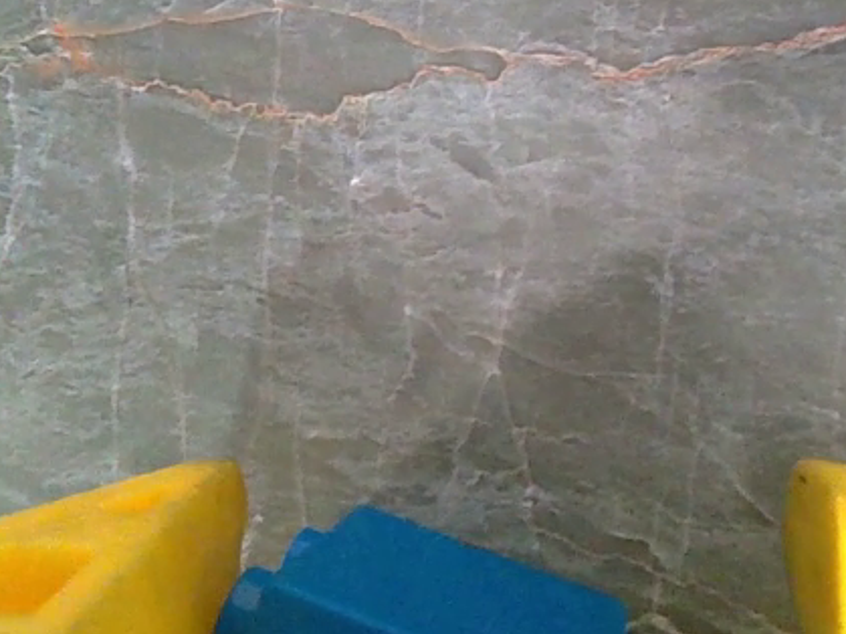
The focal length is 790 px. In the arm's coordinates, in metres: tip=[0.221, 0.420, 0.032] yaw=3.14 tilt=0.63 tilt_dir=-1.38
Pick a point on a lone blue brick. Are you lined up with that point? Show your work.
Lone blue brick: pixel (427, 612)
Spot straight below the gripper: (532, 478)
Error right in the image ≈ -0.007 m
Error up in the image ≈ -0.009 m
Image right, in the arm's axes = (cos(yaw), sin(yaw)) = (cos(3.14), sin(3.14)) = (-1.000, 0.002)
Image up, in the arm's axes = (-sin(yaw), cos(yaw)) = (-0.002, -1.000)
Move = error right * image right + error up * image up = -0.007 * (-1.000, 0.002) + (-0.009) * (-0.002, -1.000) = (0.007, 0.009) m
Target = tip + move = (0.221, 0.420) + (0.007, 0.009) = (0.228, 0.429) m
Length of the move = sqrt(0.007^2 + 0.009^2) = 0.011 m
Lined up (within 0.02 m)? 0.011 < 0.02, so yes
